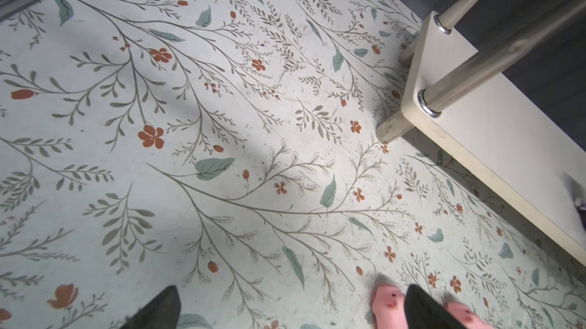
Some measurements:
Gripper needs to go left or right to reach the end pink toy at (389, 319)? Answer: right
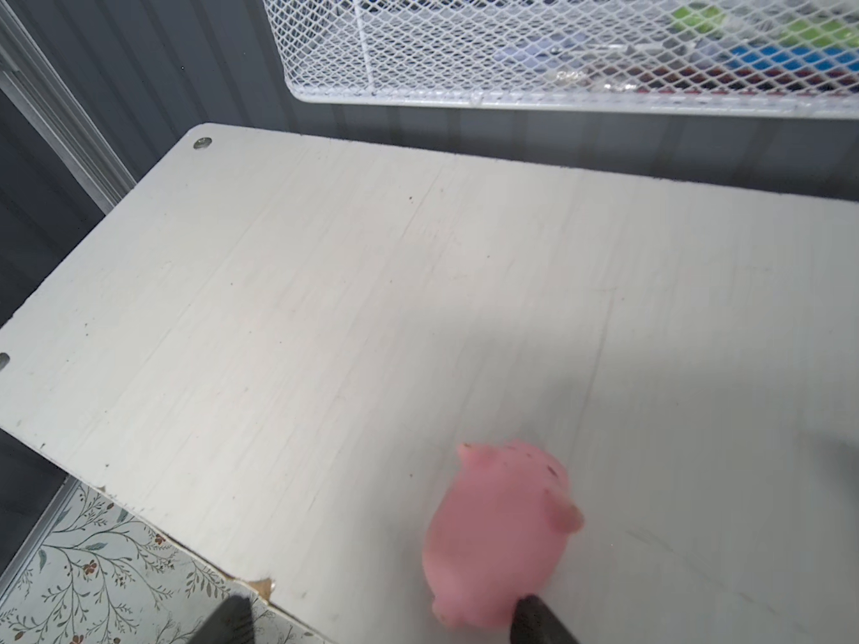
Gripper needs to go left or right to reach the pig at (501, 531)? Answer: right
